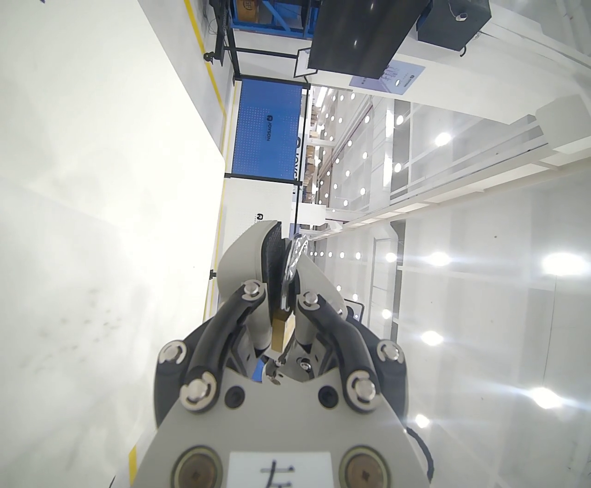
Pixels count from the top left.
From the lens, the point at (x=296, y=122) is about three hundred thirteen centimetres away.
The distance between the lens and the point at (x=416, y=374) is seven hundred forty-two centimetres.
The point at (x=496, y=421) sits five hundred nine centimetres from the camera.
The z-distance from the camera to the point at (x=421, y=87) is two hundred ninety-four centimetres.
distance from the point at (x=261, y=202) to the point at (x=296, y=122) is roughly one hundred twenty-five centimetres
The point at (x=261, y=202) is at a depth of three hundred seventeen centimetres.
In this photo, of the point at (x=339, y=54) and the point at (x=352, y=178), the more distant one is the point at (x=352, y=178).
